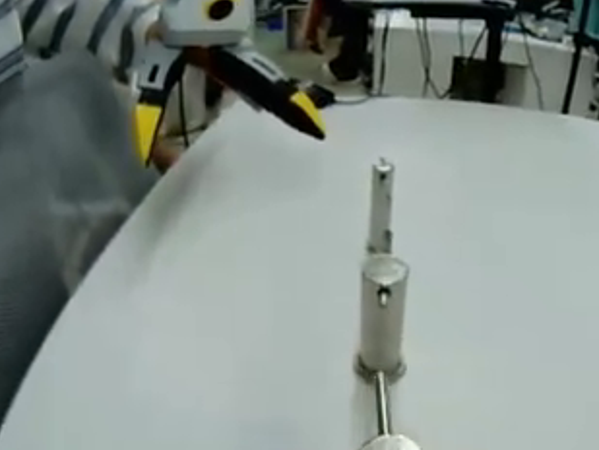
### Quick check: how far is the surface at x=161, y=192 from the surface at x=154, y=257? Give it in inches. A rough figure will do. Spell it out.
Four inches

### Taking the surface at x=429, y=421 as the reference, how far behind it is the surface at x=161, y=192 in depth? Give it in inches. A rough figure will do. Spell it out.
Nine inches

### How far from the camera would you say the surface at x=427, y=278 is? Give it in inches. A rough figure will do. Spell it out.
Ten inches

### What's the range from the camera to the surface at x=332, y=123? Give it in inches. A rough figure will do. Spell it out.
Twenty-one inches

### Taking depth into account, what's the distance between the surface at x=200, y=340 and the surface at x=332, y=123? Give it in inches. A rough figure will do. Spell it out.
Fifteen inches

### From this vantage point, how far off is the surface at x=200, y=340? Give it in inches. A rough figure will do. Spell it out.
Nine inches

### Is distance camera to the surface at x=154, y=257 smaller than 20 inches?
Yes

